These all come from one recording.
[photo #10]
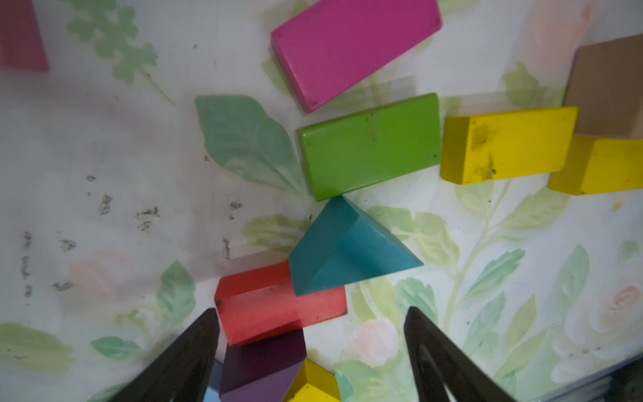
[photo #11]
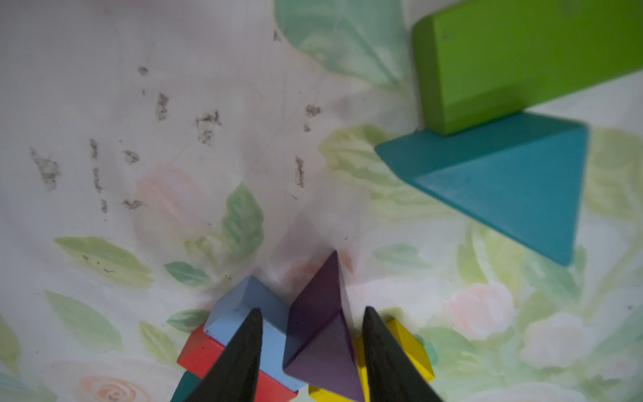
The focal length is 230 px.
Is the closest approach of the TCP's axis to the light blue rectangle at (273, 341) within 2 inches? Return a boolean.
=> True
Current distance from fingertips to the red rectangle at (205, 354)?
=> 2.3 inches
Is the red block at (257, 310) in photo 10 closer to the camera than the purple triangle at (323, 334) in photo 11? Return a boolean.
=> False
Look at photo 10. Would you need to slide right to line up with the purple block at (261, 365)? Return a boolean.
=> False
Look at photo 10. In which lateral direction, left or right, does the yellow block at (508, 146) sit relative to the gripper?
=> Right
